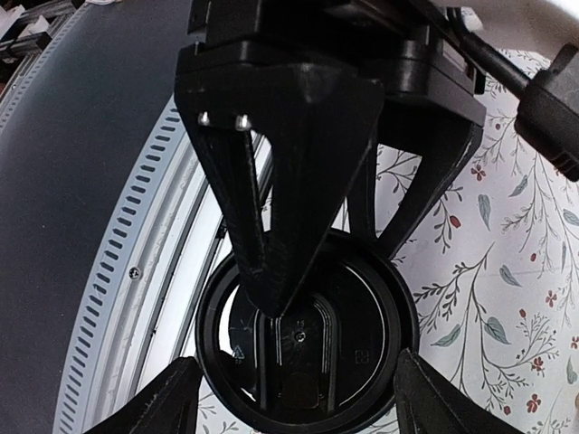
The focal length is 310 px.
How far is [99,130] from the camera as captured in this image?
0.963 feet

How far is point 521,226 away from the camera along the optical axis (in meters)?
0.217

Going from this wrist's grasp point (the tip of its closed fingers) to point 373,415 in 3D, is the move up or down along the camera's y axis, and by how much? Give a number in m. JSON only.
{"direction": "down", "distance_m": 0.022}

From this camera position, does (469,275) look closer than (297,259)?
No

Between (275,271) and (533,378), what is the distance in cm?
25.9

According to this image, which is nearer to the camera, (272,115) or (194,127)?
(272,115)

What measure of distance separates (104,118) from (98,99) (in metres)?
0.043

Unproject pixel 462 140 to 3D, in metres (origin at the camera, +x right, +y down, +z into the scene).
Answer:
(0.065, -0.028, 0.103)

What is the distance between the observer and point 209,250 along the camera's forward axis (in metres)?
0.240

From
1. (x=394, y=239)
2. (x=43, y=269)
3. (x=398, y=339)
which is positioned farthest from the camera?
(x=43, y=269)

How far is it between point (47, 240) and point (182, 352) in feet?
0.654

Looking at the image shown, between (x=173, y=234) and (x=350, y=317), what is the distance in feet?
0.610

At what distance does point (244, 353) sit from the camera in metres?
0.105

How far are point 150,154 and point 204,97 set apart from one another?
0.753ft

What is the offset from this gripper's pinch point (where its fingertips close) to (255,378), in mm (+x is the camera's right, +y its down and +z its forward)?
(-14, 7, 8)

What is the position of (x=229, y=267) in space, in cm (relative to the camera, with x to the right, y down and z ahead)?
(-2.3, 2.0, 11.5)

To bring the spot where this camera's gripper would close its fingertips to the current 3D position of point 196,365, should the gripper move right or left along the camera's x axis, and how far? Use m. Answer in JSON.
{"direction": "left", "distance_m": 0.037}

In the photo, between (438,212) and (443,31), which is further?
(438,212)

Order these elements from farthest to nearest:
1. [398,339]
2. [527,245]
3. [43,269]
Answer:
[43,269], [527,245], [398,339]

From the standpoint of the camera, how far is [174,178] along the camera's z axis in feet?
0.860

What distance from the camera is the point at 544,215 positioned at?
21.7 cm

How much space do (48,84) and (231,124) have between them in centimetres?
47.7

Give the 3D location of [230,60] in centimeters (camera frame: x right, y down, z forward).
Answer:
(-1.4, -3.5, 6.3)

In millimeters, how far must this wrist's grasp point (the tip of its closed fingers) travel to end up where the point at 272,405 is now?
20

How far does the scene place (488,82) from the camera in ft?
0.863

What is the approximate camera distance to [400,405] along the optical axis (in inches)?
3.38

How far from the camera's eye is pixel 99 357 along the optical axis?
0.721ft
